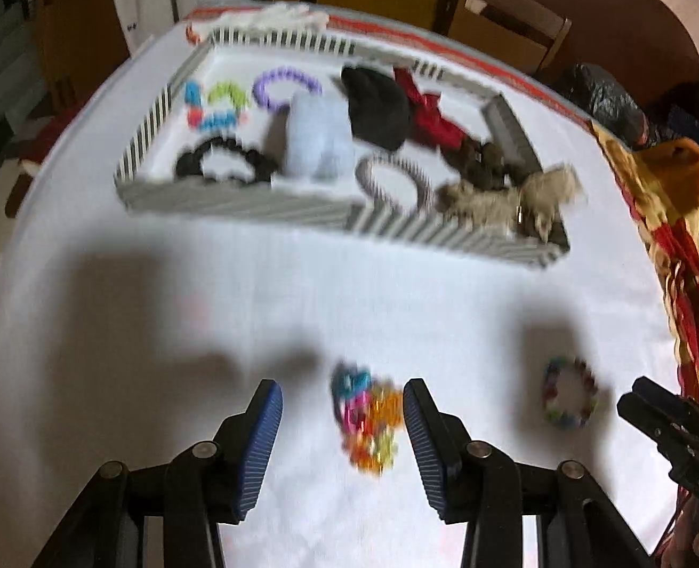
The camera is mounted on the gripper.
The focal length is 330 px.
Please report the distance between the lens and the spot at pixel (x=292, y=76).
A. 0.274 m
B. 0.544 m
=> A.
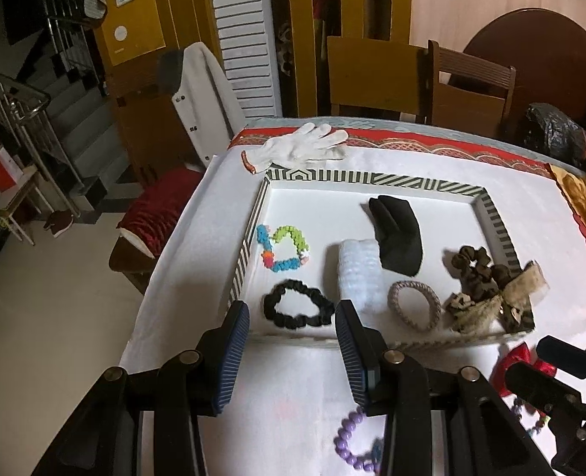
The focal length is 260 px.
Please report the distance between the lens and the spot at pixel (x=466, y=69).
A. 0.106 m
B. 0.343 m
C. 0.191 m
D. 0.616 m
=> D.
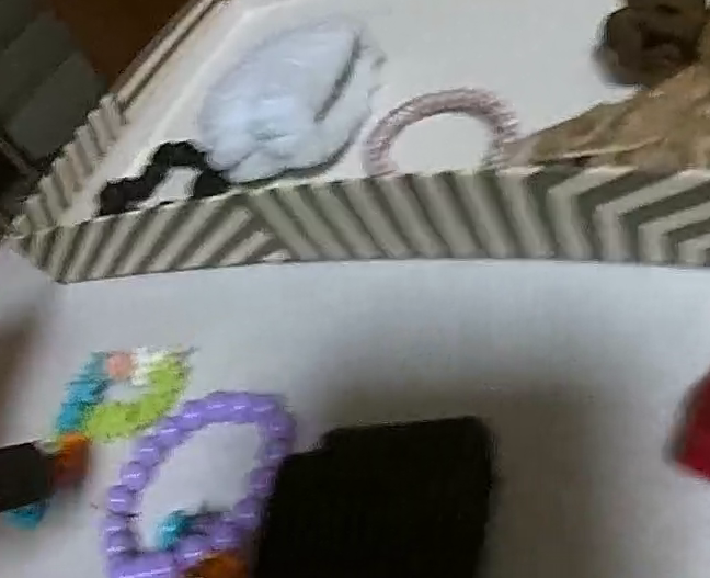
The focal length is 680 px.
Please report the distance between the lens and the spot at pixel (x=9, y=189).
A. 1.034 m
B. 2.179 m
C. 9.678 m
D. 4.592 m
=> B.
